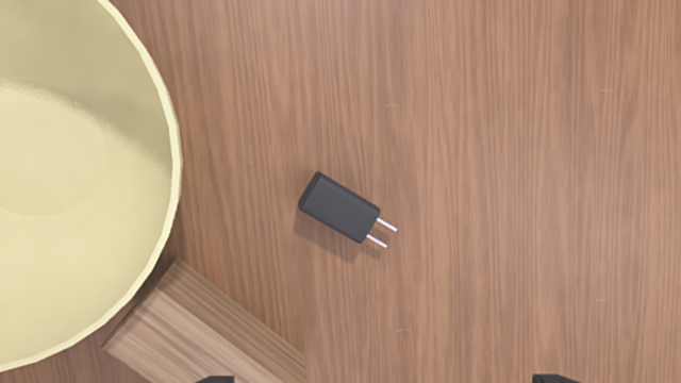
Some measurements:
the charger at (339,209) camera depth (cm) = 25.5
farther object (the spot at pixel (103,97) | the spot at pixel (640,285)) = spot at pixel (640,285)
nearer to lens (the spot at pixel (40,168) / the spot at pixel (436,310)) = spot at pixel (40,168)
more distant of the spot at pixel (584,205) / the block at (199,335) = spot at pixel (584,205)
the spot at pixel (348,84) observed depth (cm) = 26.9
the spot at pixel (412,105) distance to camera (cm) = 27.8
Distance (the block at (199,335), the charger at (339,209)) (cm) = 10.7
